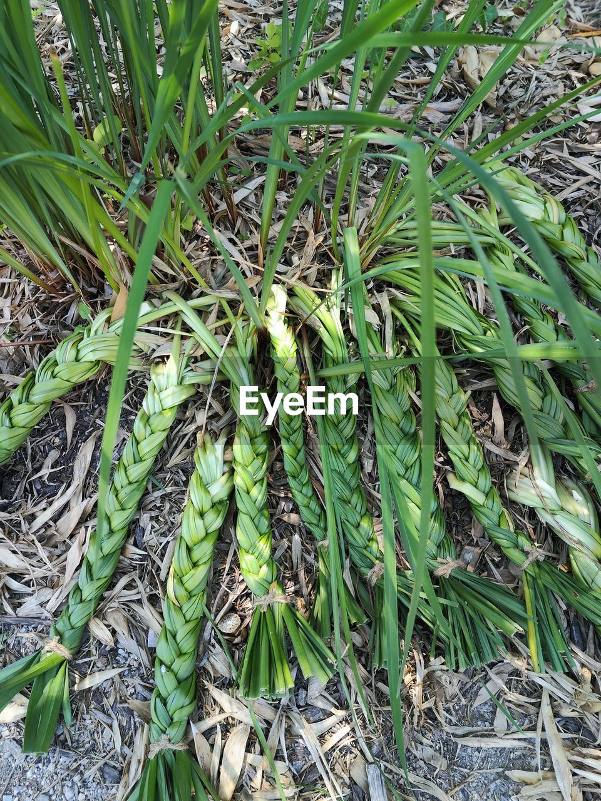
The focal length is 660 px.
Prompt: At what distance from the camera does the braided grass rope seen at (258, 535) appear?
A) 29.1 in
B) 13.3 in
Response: A

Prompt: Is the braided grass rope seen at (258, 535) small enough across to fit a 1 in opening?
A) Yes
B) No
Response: B

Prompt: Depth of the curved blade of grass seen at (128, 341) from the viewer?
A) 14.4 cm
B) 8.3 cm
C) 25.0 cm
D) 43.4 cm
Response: D

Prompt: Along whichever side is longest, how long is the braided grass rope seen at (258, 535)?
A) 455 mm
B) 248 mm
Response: A

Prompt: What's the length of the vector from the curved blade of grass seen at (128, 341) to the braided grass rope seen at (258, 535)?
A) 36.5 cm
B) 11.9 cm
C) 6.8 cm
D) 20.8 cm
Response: A

